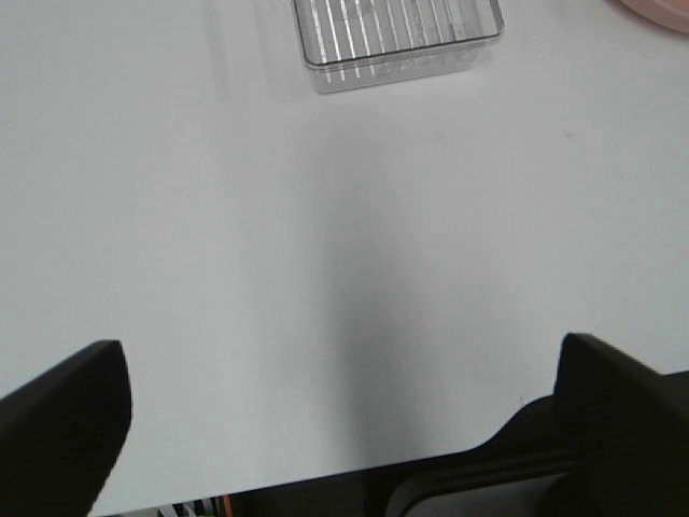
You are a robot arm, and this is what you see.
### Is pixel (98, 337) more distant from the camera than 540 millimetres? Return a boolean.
False

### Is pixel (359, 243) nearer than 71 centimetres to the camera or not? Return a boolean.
True

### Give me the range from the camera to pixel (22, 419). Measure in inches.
Approximately 3.3 inches

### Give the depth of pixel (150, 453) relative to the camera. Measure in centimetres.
Approximately 33.8 centimetres

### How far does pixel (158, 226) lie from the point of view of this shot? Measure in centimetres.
Approximately 36.5 centimetres

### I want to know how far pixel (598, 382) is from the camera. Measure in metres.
Approximately 0.104 metres

